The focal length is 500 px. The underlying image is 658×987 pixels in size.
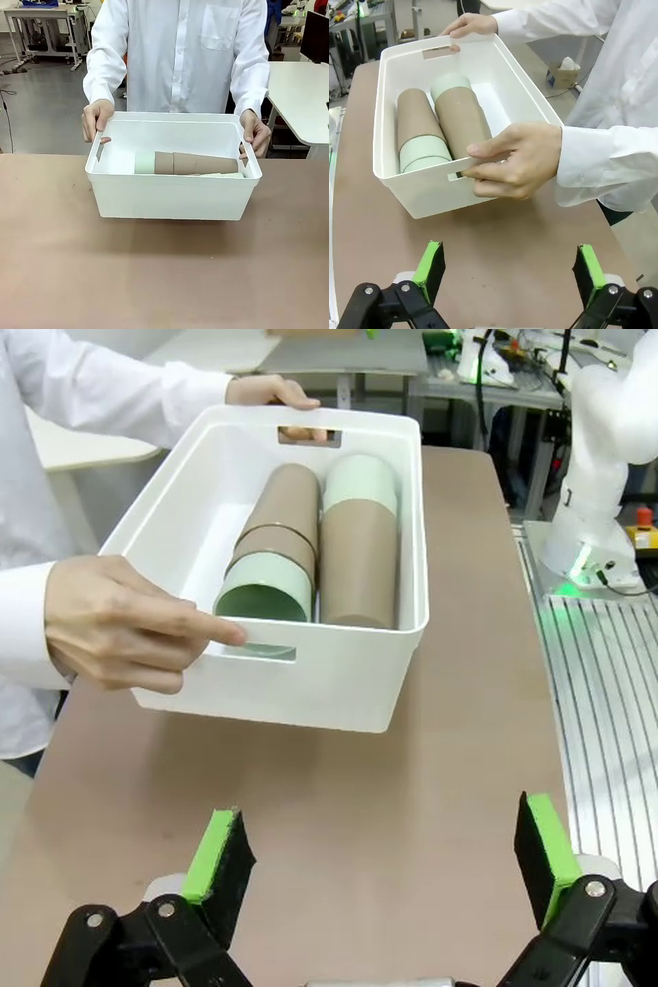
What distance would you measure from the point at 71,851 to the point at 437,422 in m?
2.85

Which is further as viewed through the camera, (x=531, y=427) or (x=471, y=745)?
(x=531, y=427)

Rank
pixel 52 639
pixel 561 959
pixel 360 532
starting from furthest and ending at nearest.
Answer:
pixel 360 532, pixel 52 639, pixel 561 959

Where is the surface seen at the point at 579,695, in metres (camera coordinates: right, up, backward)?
(0.406, -0.060, -0.737)

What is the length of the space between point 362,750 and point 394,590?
192 millimetres

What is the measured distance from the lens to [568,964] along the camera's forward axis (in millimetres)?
65

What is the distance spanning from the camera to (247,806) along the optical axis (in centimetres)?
49.1

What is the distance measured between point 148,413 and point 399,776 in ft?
1.76

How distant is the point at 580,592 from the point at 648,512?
11.13 inches

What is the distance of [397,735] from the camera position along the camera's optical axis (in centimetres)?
54.1

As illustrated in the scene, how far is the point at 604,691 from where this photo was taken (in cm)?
73.9

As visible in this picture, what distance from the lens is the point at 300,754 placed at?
529 mm

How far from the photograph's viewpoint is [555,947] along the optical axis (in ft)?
0.23

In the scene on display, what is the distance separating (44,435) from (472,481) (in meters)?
1.17

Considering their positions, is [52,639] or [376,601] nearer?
[52,639]

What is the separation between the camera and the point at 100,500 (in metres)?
2.04

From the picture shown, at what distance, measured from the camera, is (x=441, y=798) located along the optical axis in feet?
1.61

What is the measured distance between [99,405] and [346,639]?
48.6cm

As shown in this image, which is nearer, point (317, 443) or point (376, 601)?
point (376, 601)

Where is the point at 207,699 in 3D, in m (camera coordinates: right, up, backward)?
(-0.097, -0.033, -0.391)

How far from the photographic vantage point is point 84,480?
1901 mm

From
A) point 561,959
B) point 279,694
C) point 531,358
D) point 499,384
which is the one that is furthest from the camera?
point 531,358

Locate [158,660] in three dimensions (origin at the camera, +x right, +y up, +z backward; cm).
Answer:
(-10.6, -0.1, -29.8)
